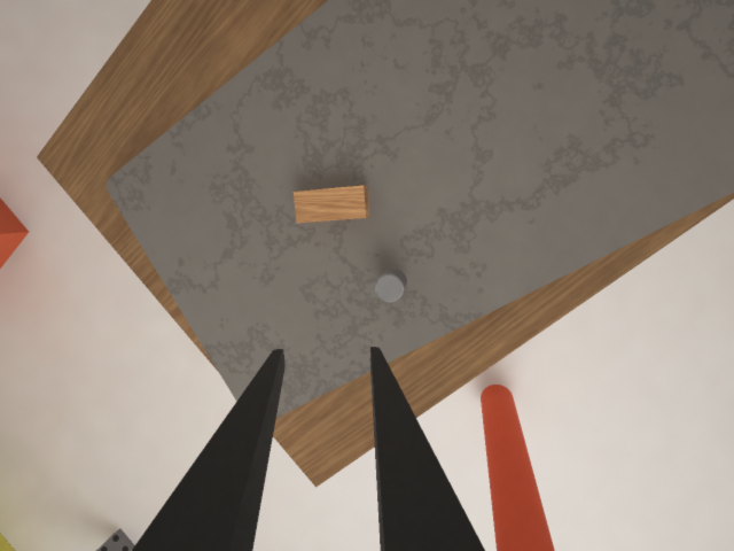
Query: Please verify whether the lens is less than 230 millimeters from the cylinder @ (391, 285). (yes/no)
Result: no
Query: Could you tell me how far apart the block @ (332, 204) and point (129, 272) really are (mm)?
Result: roughly 1196 millimeters
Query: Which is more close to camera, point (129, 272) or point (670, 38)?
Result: point (670, 38)
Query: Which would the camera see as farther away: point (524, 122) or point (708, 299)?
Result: point (708, 299)
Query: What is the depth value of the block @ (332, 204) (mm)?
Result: roughly 445 millimeters
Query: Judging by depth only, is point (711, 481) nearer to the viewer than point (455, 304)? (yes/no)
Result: no
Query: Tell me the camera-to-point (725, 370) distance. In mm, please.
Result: roughly 1049 millimeters
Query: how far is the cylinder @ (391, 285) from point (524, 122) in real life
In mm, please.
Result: roughly 206 millimeters
